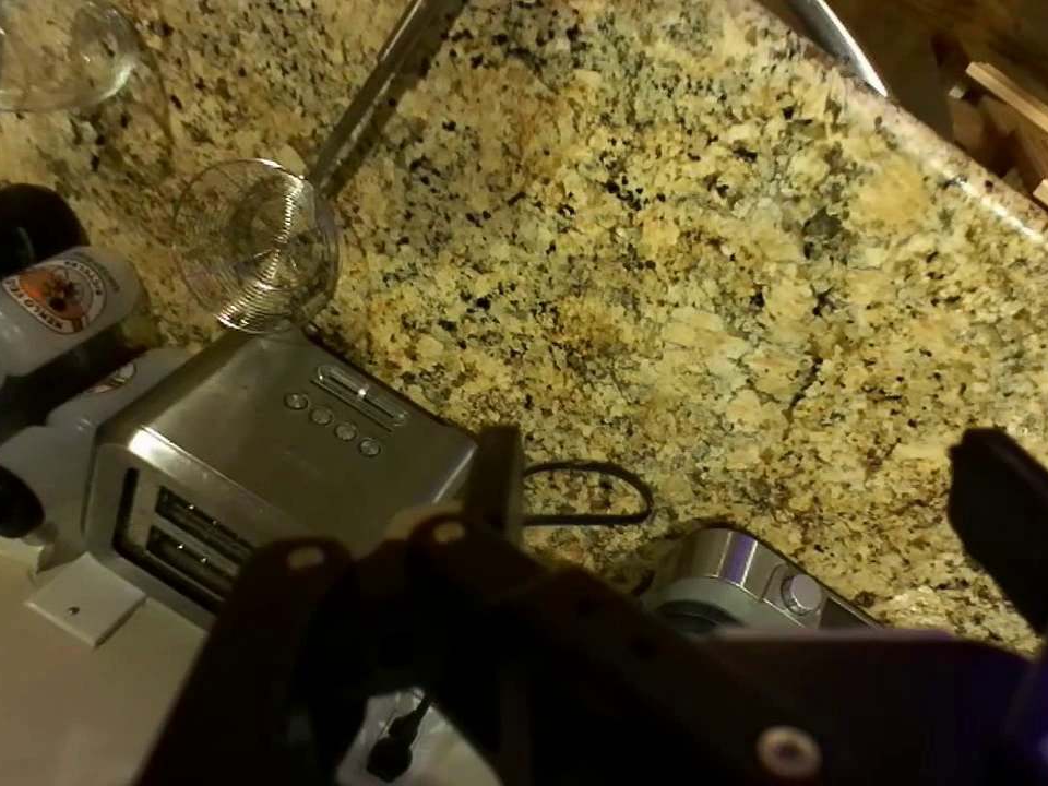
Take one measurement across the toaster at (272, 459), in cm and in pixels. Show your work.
Real span ≈ 26.7 cm
Opposite edges: (110, 568), (383, 385)
Apparent span = sqrt((383 - 110)^2 + (568 - 385)^2) = 329 px
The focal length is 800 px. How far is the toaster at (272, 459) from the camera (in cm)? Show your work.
Distance = focal length * real span / apparent span = 800 * 26.7 / 329 = 64.9 cm
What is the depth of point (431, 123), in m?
0.591
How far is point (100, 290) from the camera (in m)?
0.721
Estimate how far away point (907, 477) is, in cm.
62.8
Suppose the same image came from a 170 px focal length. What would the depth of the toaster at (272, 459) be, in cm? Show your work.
Distance = focal length * real span / apparent span = 170 * 26.7 / 329 = 13.8 cm
